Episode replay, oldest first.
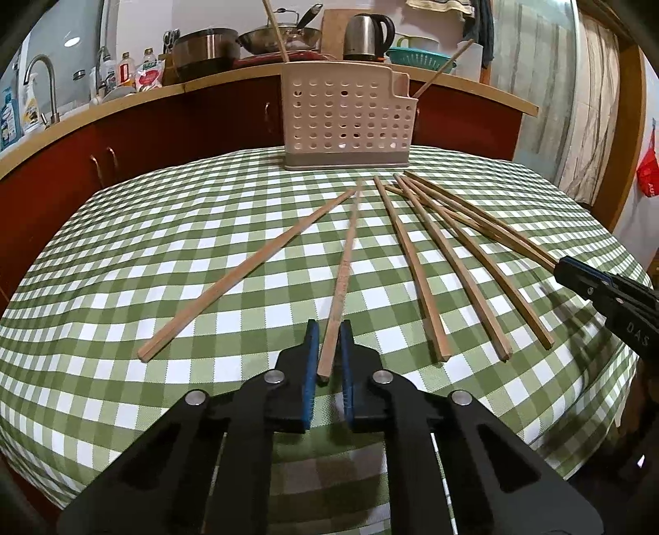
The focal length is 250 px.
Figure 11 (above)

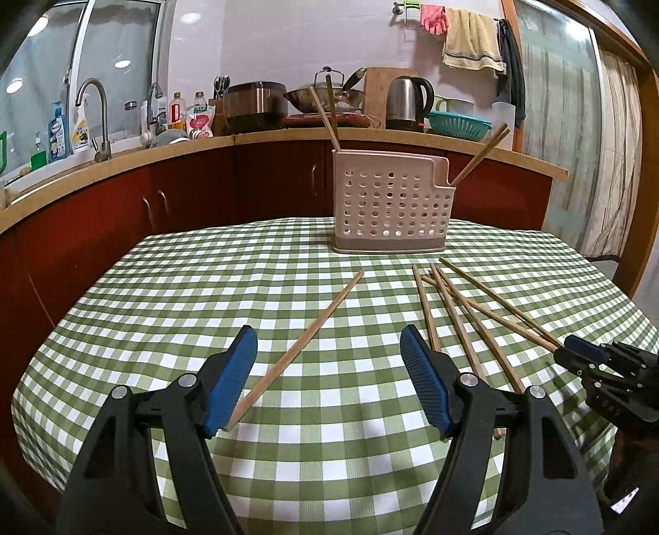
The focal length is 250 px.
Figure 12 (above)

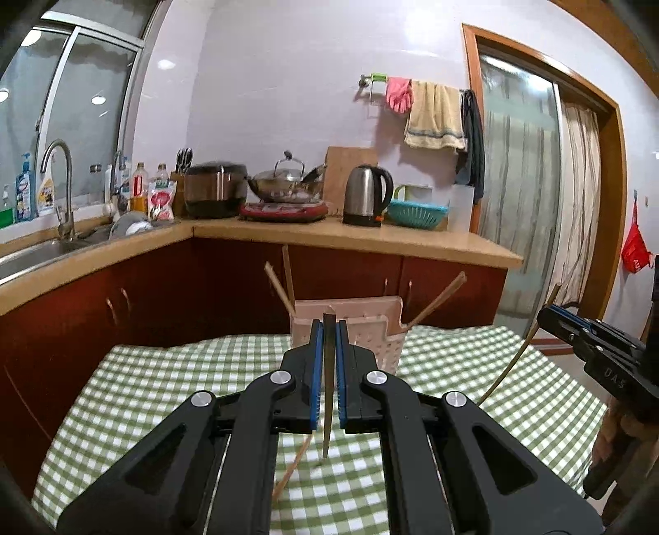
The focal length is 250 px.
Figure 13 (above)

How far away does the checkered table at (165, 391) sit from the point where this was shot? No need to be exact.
about 13 inches
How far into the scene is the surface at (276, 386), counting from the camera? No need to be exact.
about 3 inches
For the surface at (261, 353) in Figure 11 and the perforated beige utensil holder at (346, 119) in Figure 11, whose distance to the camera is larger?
the perforated beige utensil holder at (346, 119) in Figure 11
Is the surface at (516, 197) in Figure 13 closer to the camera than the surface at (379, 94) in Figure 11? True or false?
false
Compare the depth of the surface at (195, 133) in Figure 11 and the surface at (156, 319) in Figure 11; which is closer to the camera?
the surface at (156, 319) in Figure 11
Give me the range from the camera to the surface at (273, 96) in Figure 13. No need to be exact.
about 45 inches
